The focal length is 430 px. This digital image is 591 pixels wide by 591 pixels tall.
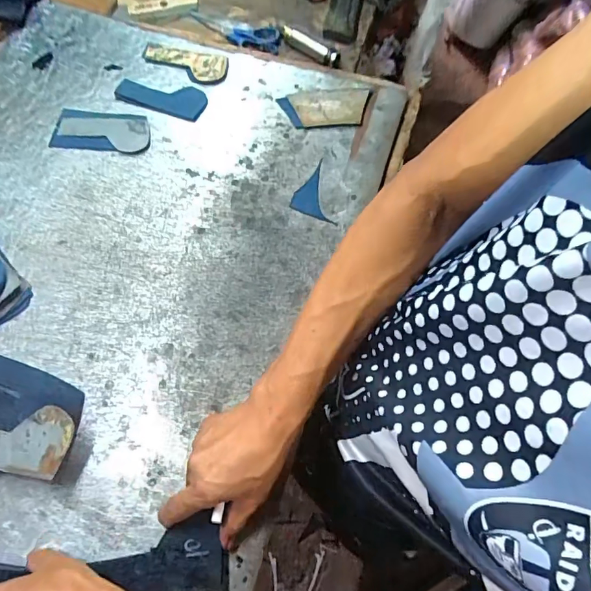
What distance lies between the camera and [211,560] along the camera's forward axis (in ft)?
1.315

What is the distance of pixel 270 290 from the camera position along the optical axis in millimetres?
521

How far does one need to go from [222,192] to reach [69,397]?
308mm

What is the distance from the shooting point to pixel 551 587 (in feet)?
0.669

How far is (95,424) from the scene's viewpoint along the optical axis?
44.6 cm

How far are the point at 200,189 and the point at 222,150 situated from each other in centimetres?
7.5

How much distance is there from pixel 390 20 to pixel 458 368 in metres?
1.130

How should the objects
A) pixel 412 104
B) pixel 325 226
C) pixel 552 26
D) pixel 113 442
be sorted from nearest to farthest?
pixel 113 442 < pixel 325 226 < pixel 412 104 < pixel 552 26

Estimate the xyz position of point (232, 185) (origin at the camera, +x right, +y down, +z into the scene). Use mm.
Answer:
(-86, -148, 571)

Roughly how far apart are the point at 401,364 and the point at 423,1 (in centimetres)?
112.5

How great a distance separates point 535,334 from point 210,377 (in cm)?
33.3

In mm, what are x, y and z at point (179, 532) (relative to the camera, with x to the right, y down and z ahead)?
(-109, 220, 404)

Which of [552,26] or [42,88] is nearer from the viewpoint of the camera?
[42,88]

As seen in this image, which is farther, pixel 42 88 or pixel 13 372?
pixel 42 88

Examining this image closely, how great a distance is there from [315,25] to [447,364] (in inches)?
26.79

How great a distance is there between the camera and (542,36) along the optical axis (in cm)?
171.4

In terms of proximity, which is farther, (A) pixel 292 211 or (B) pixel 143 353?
(A) pixel 292 211

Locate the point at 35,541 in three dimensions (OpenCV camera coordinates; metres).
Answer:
(-0.247, 0.232, 0.401)

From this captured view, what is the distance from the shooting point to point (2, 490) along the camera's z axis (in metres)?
0.413

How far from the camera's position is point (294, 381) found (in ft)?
1.221

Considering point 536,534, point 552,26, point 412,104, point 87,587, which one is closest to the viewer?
point 536,534

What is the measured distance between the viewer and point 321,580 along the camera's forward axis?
119.5 centimetres

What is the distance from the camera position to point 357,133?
61.2 centimetres
